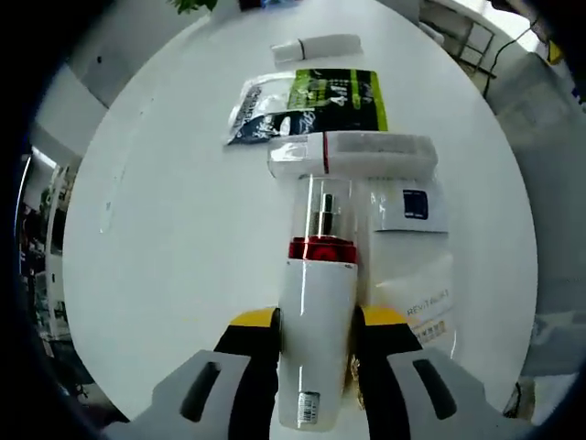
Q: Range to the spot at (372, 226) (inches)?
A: about 5.3 inches
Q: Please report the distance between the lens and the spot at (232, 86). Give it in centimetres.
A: about 19.0 centimetres
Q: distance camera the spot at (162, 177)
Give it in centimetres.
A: about 16.7 centimetres
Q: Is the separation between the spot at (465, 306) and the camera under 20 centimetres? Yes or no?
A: yes
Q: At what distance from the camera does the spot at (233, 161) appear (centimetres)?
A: about 15.8 centimetres
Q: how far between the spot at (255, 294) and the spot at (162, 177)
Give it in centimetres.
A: about 17.0 centimetres
